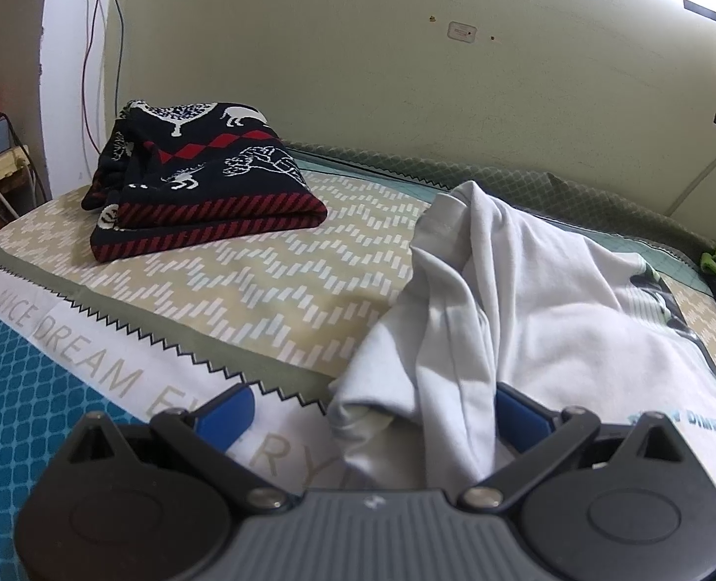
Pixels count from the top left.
**Question:** the depth at the spot at pixel (420, 170)?
**Answer:** It's about 17.8 inches away.

**Question:** I'd like the distance from the camera to the patterned bedspread at (247, 280).
**Answer:** It's about 9.0 inches away.

**Question:** Give the depth of the spot at pixel (335, 328) relative to the camera.
**Answer:** The camera is 8.0 inches from the spot at pixel (335, 328).

**Question:** Compare the depth of the spot at pixel (431, 225) and the spot at pixel (342, 426); which is closer to the camera?
**Answer:** Should be the spot at pixel (342, 426).

**Question:** Which object lies further away from the lens, the spot at pixel (155, 441) or the spot at pixel (310, 318)?
**Answer:** The spot at pixel (310, 318) lies farther out.

**Question:** Depth reading at the spot at pixel (212, 468)?
**Answer:** Estimated at 2.7 inches.

**Question:** Say how far the patterned bedspread at (247, 280) is from the spot at pixel (155, 441).
**Answer:** Close to 6.1 inches.

